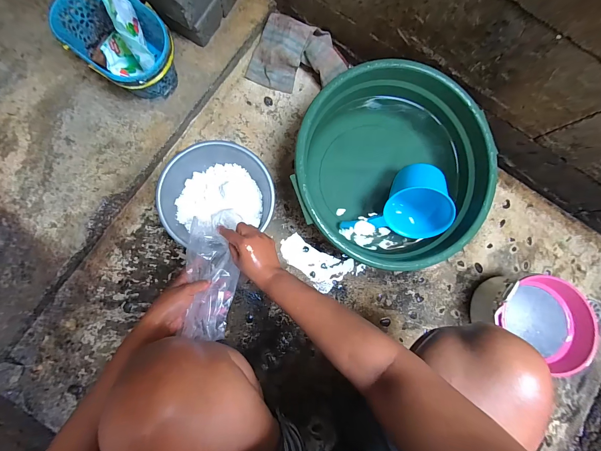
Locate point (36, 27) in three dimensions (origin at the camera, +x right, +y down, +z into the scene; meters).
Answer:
(-0.586, -0.439, 0.616)

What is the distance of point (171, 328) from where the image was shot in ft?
1.43

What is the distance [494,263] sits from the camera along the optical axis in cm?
77.5

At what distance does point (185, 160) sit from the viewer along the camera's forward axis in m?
0.60

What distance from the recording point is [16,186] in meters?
0.59

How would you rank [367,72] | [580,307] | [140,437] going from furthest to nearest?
1. [580,307]
2. [367,72]
3. [140,437]

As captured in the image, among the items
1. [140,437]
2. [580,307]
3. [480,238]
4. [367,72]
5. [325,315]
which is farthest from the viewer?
[480,238]

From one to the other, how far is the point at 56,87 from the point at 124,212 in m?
0.31

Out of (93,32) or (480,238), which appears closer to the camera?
(93,32)

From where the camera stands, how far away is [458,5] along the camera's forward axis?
484 mm

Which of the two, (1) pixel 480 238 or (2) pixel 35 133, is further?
(1) pixel 480 238

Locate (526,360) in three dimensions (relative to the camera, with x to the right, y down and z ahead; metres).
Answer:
(0.287, 0.172, 0.353)

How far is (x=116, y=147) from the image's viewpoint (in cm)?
63.0

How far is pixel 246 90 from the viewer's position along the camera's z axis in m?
0.70

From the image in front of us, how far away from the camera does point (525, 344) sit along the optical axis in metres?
0.37

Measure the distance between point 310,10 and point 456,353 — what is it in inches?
30.06

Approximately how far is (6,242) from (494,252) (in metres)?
1.18

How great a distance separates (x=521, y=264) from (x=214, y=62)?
3.186ft

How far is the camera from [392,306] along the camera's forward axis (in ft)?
2.39

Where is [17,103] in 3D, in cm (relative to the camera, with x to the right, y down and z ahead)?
(-61.6, -26.6, 60.5)

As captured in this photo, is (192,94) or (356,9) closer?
(356,9)

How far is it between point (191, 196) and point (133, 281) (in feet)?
0.79

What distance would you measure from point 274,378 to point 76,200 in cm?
60.8
